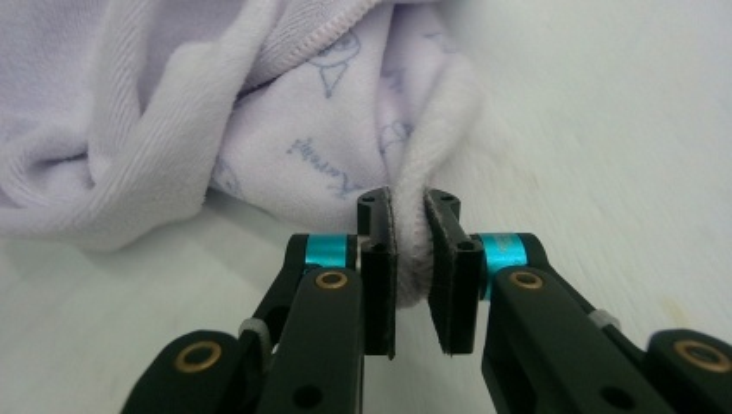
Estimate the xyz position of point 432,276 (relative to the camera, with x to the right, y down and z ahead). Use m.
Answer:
(0.017, 0.018, 0.095)

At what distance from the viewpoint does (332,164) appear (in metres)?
0.141

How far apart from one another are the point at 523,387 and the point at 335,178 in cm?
9.3

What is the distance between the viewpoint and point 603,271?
0.465ft

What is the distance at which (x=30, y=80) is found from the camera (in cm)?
16.7

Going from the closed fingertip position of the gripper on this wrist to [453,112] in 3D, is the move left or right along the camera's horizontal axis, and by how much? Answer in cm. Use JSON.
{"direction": "right", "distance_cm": 2.5}

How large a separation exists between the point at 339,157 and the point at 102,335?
117 mm

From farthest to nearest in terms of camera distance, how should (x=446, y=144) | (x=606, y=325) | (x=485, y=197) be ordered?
(x=485, y=197)
(x=446, y=144)
(x=606, y=325)

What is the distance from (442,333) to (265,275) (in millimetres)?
92

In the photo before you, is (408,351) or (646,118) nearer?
(408,351)

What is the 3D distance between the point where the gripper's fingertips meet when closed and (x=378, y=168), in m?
0.032

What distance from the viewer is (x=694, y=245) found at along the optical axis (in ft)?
0.470

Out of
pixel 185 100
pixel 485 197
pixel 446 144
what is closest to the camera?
pixel 185 100

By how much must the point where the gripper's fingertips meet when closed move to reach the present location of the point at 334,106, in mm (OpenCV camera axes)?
(-21, -46, 35)

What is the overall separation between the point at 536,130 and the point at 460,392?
124 millimetres

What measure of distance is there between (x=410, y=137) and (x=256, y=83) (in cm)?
6.9

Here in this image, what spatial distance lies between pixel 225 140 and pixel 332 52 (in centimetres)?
5.7

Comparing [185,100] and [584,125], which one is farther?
[584,125]

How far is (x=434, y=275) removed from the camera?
0.300 feet

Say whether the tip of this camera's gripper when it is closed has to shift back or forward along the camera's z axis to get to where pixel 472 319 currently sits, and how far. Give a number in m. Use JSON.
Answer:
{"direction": "back", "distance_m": 0.032}

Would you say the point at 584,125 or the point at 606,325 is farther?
the point at 584,125

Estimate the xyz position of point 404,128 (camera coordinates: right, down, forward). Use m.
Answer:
(0.016, -0.032, 0.154)

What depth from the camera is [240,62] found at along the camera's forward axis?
12.8 cm

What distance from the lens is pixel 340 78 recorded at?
5.99 inches

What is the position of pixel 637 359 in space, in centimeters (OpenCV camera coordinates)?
(4.1, 2.3, 5.6)

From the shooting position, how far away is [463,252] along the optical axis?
7.5 centimetres

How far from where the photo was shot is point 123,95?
14.0 cm
